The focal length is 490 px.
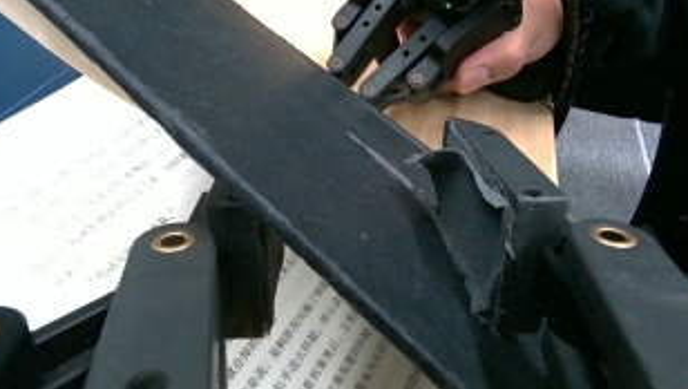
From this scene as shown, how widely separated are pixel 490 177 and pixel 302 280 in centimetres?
9.3

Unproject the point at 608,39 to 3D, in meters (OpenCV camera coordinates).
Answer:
(0.159, -0.094, 0.291)

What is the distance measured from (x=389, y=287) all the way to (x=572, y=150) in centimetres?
144.5

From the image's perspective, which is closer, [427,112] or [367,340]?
[367,340]

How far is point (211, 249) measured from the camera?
0.07 metres

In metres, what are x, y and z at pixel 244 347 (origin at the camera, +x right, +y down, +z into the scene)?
(-0.030, 0.046, 0.147)

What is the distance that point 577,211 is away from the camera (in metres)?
1.19

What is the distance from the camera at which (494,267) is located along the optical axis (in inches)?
3.31

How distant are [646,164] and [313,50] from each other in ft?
4.46

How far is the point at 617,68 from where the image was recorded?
0.31 meters

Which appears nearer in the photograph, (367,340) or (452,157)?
(452,157)

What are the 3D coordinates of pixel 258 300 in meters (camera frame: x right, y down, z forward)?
(-0.015, 0.018, 0.083)

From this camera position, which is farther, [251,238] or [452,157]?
[452,157]

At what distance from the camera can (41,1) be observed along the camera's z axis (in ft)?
0.20

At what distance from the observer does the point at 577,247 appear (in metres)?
0.07

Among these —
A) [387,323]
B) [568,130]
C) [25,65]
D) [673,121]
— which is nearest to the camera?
[387,323]

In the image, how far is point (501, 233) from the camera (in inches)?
3.25

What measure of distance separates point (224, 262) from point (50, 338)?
0.03 m

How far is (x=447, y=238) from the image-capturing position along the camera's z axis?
0.338ft

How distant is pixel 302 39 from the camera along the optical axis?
0.34 m

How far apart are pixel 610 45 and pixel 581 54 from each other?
0.02 meters

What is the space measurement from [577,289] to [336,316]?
10.3 cm

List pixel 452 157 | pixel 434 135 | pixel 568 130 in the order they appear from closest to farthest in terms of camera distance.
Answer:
pixel 452 157 < pixel 434 135 < pixel 568 130
